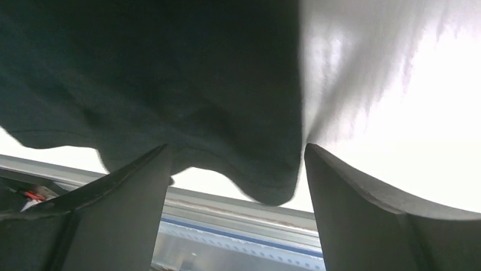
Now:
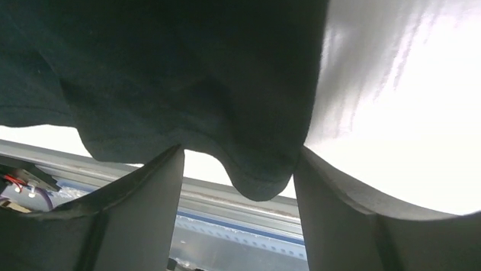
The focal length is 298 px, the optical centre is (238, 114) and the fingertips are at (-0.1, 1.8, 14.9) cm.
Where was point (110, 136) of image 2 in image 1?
[126, 155]
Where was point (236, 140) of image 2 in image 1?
[239, 153]
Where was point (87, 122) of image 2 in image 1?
[105, 144]
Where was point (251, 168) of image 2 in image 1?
[255, 176]
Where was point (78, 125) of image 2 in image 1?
[97, 146]
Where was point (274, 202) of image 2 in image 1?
[278, 214]
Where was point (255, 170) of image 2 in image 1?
[259, 178]
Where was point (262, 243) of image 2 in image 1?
[269, 253]
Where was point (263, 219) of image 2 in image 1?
[268, 230]
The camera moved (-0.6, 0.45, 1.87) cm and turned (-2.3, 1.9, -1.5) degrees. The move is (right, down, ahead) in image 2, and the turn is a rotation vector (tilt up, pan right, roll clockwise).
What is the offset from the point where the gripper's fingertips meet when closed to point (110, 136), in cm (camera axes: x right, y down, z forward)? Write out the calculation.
In image 1: (126, 155)
Lens distortion: small
Corrected for the turn = (126, 155) rotated by (2.3, -1.9, 1.5) degrees = (114, 140)
Parallax in x = 114 - 110 = 4 px, too small to triangulate
Estimated depth ≈ 15.6 cm
Right of the camera = (x - centre x) · depth / focal length = (110 - 238) · 15.6 / 298 = -6.7 cm
Down from the camera = (y - centre y) · depth / focal length = (136 - 114) · 15.6 / 298 = 1.2 cm
Offset = (right, down, depth) - fingertips = (-6.7, 1.2, 15.6) - (-0.1, 1.8, 14.9) = (-6.6, -0.6, 0.7) cm
Between the fingers? no
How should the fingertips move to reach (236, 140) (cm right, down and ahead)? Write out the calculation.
In image 1: (239, 153)
Lens distortion: small
Corrected for the turn = (239, 153) rotated by (2.3, -1.9, 1.5) degrees = (228, 141)
Parallax in x = 228 - 236 = -8 px, too small to triangulate
Estimated depth ≈ 13.7 cm
Right of the camera = (x - centre x) · depth / focal length = (236 - 238) · 13.7 / 298 = -0.1 cm
Down from the camera = (y - centre y) · depth / focal length = (140 - 114) · 13.7 / 298 = 1.2 cm
Offset = (right, down, depth) - fingertips = (-0.1, 1.2, 13.7) - (-0.1, 1.8, 14.9) = (0.0, -0.6, -1.2) cm
Between the fingers? maybe
